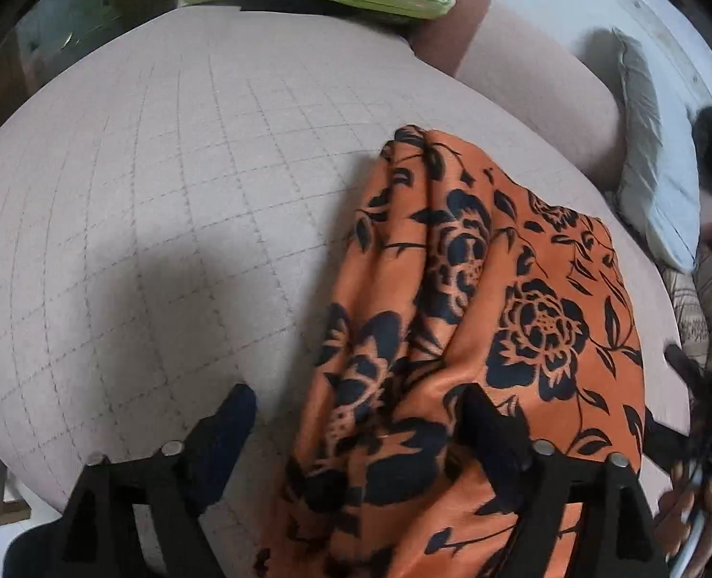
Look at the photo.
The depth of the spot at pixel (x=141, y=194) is 0.167 m.
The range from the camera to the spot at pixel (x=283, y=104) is 0.241 m.
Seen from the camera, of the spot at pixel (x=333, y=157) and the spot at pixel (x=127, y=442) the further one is the spot at pixel (x=333, y=157).
